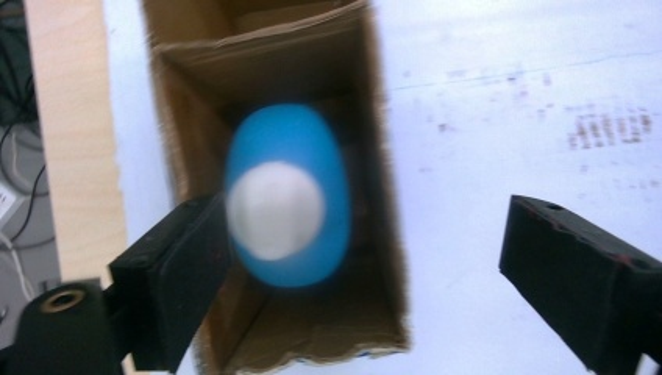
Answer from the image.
Measured in 3D, the distance from the box located at (x=194, y=86) to pixel (x=42, y=197) is 48.7 in.
Looking at pixel (x=42, y=197) and pixel (x=470, y=147), the one further back is pixel (x=42, y=197).
In this image, the depth of the box located at (x=194, y=86) is roughly 7.3 in.
